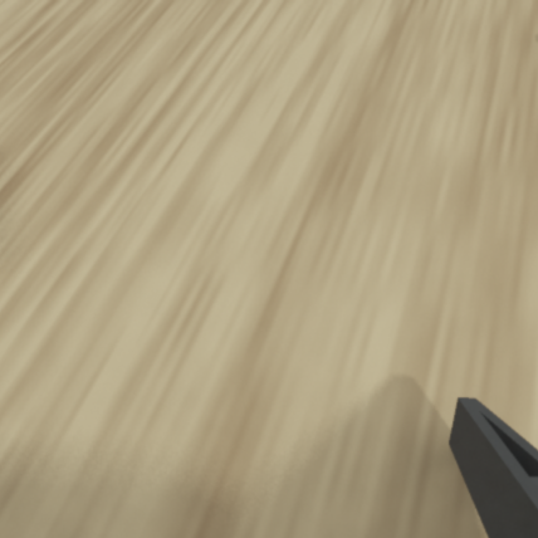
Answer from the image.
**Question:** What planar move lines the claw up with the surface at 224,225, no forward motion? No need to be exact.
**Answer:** right: 3 mm; up: 18 mm

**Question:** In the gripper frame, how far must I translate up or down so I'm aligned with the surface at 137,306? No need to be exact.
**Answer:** up: 4 mm

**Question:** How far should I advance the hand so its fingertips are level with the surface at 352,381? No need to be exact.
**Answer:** 17 mm

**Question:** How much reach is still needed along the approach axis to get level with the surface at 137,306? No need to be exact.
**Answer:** 43 mm

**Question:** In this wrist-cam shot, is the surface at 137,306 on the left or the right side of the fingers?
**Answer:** left

